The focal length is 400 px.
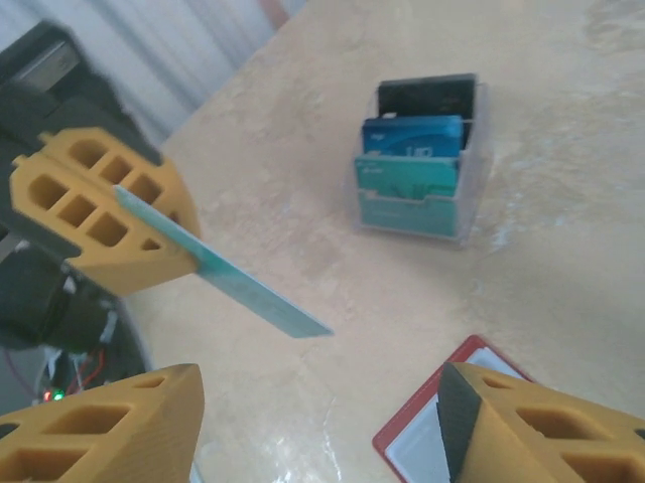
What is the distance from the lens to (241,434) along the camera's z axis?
1.065 ft

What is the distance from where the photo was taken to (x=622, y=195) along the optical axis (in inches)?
11.14

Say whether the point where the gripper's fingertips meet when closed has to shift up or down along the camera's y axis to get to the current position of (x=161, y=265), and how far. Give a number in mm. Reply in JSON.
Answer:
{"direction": "up", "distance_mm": 24}

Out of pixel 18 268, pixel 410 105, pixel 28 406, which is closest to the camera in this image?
pixel 410 105

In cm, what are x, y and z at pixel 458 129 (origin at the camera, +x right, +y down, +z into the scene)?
(10.7, -8.5, 30.6)

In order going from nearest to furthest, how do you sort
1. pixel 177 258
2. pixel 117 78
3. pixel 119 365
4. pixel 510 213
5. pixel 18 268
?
1. pixel 177 258
2. pixel 510 213
3. pixel 18 268
4. pixel 119 365
5. pixel 117 78

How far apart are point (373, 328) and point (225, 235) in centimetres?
22.3

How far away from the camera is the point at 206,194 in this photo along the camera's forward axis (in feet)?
1.717

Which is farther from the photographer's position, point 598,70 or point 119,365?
point 119,365

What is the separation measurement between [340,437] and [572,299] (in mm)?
188

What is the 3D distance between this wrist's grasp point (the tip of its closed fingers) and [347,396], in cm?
22.5

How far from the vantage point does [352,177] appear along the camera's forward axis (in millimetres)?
357

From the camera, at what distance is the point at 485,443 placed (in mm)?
70

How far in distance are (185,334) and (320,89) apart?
349 millimetres

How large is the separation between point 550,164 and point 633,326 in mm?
139

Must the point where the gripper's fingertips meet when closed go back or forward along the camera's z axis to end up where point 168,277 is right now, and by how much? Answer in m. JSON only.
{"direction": "forward", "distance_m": 0.058}

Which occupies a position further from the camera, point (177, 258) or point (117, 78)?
point (117, 78)

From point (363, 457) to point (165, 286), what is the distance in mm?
302

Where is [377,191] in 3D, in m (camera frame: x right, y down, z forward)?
(0.050, -0.041, 0.346)

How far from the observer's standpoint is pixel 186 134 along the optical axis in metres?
0.636

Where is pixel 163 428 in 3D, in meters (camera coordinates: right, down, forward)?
(-0.029, 0.035, 0.073)

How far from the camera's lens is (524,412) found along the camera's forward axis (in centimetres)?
7.1

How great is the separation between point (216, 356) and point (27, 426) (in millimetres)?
329

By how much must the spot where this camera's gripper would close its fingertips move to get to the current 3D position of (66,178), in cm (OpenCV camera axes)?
(-8.8, -5.5, 4.1)

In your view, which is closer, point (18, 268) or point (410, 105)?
point (410, 105)

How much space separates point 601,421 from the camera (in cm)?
6.5

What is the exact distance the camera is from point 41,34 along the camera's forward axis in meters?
0.155
